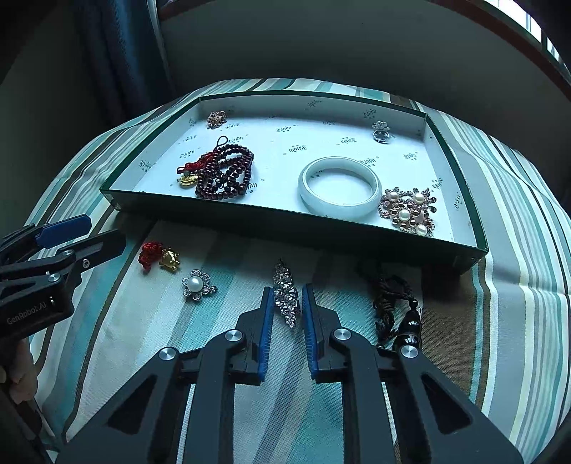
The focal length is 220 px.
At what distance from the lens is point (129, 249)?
0.158 m

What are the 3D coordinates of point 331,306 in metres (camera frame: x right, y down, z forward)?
(0.027, 0.040, 0.125)

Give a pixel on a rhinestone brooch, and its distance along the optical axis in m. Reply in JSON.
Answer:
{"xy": [287, 294], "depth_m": 0.125}

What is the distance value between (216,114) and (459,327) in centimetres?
35.8

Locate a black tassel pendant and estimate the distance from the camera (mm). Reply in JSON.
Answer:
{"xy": [410, 324], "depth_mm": 104}

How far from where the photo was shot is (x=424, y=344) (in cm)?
10.4

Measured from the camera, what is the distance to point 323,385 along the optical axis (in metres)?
0.099

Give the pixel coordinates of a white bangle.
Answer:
(339, 186)

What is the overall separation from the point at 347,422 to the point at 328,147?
22.7 centimetres

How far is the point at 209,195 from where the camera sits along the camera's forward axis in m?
0.170

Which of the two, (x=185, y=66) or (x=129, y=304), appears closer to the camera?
(x=129, y=304)

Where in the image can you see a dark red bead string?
(224, 171)

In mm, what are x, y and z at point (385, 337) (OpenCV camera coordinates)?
(56, 56, 107)

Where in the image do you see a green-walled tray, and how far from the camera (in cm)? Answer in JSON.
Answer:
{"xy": [293, 217], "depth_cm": 12.2}

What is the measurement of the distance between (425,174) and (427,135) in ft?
0.240

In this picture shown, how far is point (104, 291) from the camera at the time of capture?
13.5 cm

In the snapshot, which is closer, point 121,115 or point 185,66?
point 121,115

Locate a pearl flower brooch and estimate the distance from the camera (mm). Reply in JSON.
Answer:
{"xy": [196, 285], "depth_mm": 130}

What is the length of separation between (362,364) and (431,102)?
80.1 cm

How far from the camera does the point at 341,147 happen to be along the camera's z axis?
214 millimetres

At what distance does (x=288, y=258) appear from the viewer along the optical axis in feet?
0.476

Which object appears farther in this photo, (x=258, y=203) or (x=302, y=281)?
(x=258, y=203)

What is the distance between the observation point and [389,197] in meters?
0.161
